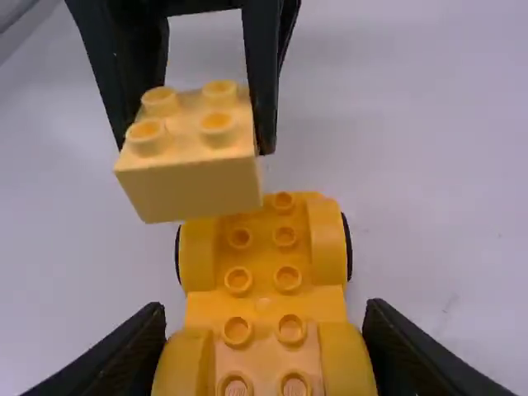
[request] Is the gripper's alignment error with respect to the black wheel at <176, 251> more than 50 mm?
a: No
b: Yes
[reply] a
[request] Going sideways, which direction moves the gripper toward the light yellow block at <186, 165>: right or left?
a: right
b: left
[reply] b
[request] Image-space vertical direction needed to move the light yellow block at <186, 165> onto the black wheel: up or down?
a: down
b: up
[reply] a
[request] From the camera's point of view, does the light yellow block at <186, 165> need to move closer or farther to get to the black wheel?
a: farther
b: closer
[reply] a
